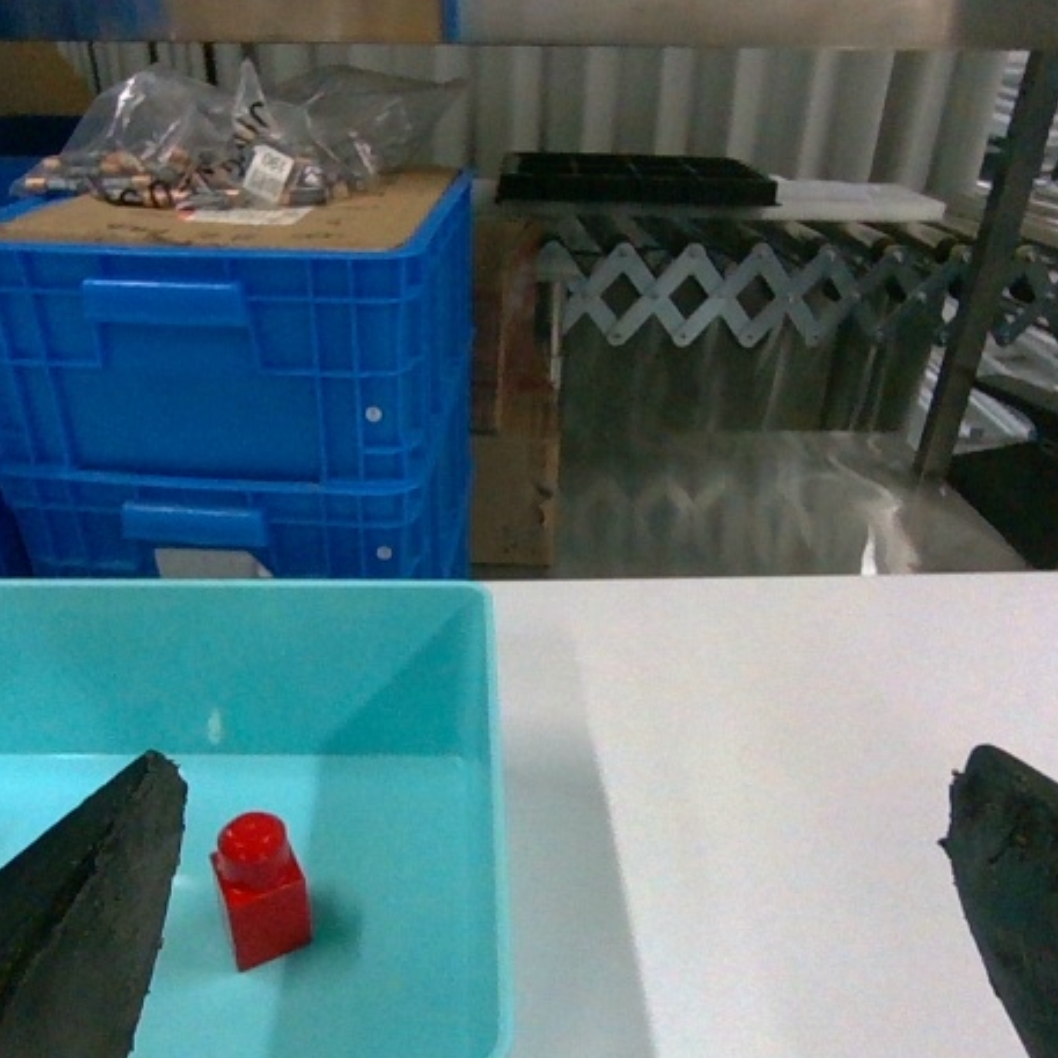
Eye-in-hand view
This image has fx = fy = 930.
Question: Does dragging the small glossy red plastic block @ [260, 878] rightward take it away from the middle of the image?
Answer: no

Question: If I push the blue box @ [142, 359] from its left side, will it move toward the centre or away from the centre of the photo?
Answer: toward the centre

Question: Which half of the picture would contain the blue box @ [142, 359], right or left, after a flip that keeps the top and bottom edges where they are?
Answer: right

